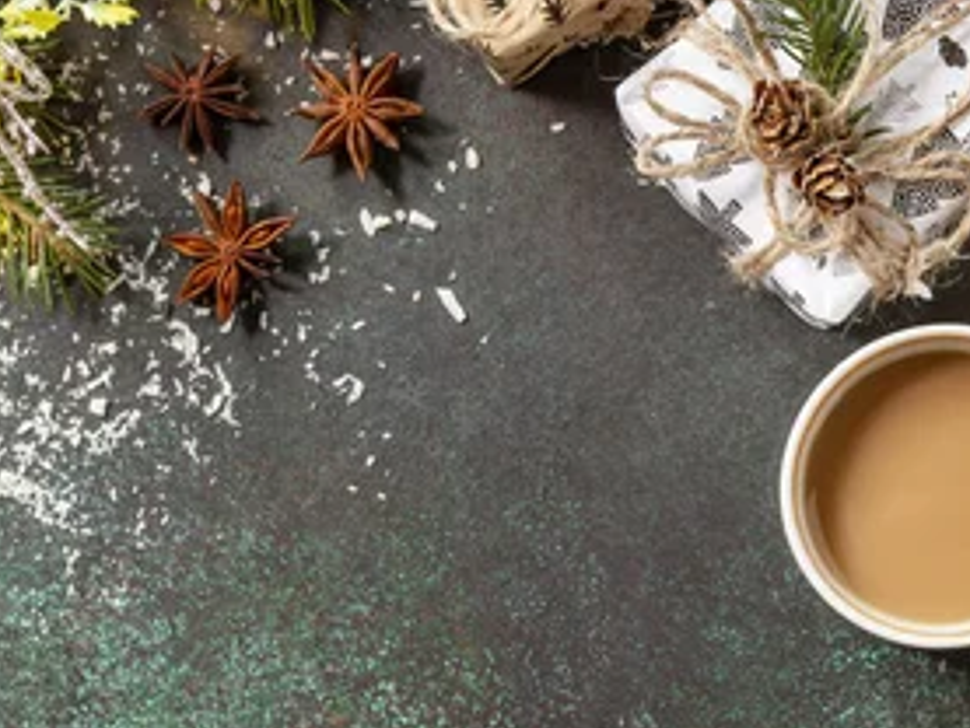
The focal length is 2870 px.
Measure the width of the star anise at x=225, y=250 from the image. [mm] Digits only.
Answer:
31
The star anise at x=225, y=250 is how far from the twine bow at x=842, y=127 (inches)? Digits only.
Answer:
6.8
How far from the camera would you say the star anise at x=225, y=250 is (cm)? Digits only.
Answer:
77.2
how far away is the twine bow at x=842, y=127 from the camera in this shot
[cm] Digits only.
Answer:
70.3
